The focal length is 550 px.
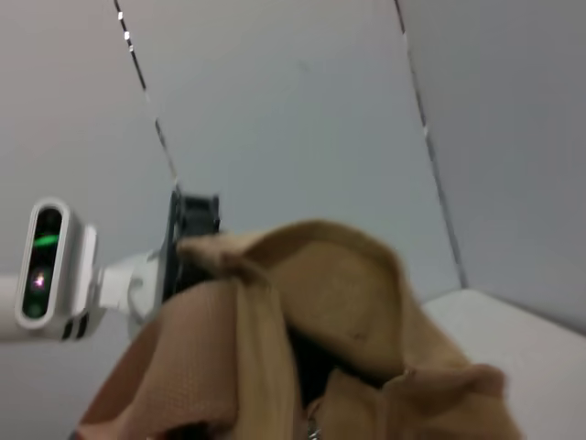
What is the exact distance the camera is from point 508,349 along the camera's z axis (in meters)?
0.699

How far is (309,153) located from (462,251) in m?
0.299

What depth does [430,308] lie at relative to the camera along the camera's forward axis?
2.867ft

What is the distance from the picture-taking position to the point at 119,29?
750 mm

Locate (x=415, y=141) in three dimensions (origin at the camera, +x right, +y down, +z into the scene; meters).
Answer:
(0.183, -0.126, 0.875)

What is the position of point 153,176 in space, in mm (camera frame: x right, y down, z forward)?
(-206, -63, 785)

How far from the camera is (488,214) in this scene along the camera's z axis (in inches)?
31.96

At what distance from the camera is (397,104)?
2.821ft

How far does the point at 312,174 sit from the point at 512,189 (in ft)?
0.927

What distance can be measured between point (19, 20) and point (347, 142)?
0.472 meters

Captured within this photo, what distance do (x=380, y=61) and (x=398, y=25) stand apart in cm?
6.1

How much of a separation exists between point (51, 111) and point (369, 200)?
470 millimetres

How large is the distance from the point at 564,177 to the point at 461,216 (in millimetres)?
222

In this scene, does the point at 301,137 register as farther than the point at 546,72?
Yes

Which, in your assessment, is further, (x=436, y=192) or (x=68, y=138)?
(x=436, y=192)

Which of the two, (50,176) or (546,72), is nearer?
(546,72)

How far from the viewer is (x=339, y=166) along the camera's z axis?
0.850 m

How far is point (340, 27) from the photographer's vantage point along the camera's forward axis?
32.35 inches

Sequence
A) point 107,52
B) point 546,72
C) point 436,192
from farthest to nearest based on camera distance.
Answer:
point 436,192, point 107,52, point 546,72

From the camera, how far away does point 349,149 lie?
0.851 meters

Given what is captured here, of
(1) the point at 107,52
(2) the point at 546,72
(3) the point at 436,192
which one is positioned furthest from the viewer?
(3) the point at 436,192

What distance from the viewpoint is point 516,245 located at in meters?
0.778

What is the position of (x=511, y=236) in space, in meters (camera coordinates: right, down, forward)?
(0.297, 0.021, 0.782)
